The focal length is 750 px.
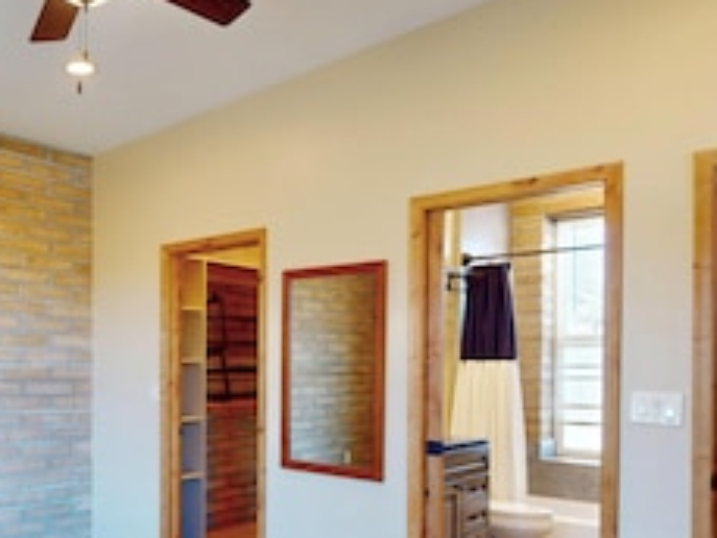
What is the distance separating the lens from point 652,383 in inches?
122

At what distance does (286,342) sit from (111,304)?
4.90ft

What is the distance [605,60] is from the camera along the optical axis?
11.0 ft

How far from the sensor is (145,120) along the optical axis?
178 inches

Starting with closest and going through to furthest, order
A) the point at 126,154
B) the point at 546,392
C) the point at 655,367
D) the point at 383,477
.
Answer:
the point at 655,367 < the point at 383,477 < the point at 126,154 < the point at 546,392

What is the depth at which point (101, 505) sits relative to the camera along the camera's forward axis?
473 cm

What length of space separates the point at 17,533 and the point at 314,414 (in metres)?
2.10

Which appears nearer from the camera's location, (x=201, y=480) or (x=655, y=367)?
(x=655, y=367)

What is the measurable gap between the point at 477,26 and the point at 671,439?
1855 mm

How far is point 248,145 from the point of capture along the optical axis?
4323 mm

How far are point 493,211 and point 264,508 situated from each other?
279cm

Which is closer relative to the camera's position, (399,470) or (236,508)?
(399,470)

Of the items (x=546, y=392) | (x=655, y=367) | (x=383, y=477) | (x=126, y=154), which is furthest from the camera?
(x=546, y=392)

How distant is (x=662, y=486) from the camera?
302cm

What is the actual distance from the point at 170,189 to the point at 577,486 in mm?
3501

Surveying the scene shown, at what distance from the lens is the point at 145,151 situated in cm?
481

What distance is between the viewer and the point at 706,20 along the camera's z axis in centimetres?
318

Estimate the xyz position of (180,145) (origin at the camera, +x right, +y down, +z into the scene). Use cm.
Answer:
(-112, -75, 464)

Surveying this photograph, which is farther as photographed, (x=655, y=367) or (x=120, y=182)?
(x=120, y=182)

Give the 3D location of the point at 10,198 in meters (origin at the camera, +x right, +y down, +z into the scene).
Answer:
(-2.20, -0.47, 4.50)

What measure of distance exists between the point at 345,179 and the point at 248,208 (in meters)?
0.64

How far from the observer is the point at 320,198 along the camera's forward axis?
13.2 ft

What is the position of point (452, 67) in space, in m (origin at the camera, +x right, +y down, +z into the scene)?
(0.34, -0.86, 3.69)
